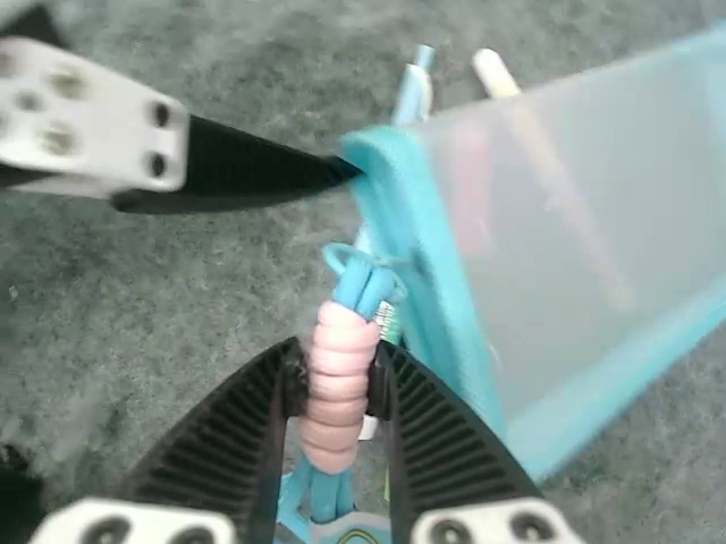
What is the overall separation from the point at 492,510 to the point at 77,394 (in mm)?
225

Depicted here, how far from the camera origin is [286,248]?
243 mm

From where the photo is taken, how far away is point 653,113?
25.5 cm

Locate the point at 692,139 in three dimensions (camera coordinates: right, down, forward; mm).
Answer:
(162, -67, 260)

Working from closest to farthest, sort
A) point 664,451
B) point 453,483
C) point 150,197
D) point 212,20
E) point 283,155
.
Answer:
point 453,483, point 150,197, point 283,155, point 212,20, point 664,451

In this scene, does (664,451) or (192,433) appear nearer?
(192,433)

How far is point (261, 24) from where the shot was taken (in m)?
0.23

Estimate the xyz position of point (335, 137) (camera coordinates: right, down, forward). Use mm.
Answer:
(-18, -63, 240)

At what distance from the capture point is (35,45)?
0.09 metres

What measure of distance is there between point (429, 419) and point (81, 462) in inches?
8.37

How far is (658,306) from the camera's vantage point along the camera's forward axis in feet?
0.86

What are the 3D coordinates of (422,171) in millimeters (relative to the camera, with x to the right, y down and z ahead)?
(15, -31, 158)

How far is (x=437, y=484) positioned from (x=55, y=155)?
88 millimetres

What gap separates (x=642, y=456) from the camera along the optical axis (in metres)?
0.27

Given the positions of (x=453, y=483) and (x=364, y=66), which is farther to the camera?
(x=364, y=66)

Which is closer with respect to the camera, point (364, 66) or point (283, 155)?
point (283, 155)

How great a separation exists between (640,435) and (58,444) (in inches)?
11.44

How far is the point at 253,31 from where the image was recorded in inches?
9.10

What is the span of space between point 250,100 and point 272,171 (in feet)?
0.38

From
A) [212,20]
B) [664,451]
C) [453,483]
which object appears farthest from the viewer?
[664,451]

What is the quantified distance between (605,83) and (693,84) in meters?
0.05

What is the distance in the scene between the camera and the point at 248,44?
232 millimetres

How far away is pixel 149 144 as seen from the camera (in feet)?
0.34
